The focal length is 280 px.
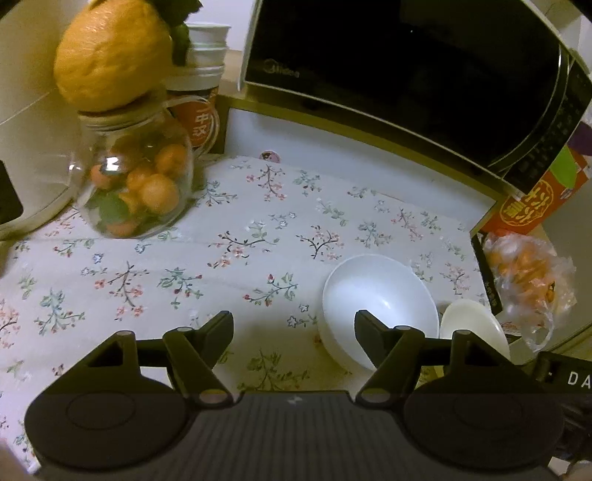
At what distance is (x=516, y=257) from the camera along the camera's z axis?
47.8 centimetres

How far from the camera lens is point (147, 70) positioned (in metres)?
0.141

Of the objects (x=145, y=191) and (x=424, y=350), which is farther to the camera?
(x=145, y=191)

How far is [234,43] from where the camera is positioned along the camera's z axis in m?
0.440

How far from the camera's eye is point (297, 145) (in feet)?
1.172

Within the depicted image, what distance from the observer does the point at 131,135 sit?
0.184m

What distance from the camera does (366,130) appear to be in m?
0.333

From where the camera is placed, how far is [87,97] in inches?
4.92

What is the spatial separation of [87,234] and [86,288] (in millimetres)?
60

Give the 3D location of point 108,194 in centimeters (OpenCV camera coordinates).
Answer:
(-17.0, -5.3, 20.6)

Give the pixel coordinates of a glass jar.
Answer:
(136, 184)

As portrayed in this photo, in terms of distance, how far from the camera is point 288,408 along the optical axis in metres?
0.055

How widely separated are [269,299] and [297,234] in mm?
86

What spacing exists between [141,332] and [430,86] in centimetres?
35.7

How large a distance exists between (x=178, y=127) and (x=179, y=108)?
33 mm

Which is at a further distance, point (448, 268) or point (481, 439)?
point (448, 268)

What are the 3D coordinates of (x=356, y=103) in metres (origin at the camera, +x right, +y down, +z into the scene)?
(0.068, -0.159, 0.259)

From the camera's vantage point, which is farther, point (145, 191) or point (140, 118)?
point (145, 191)
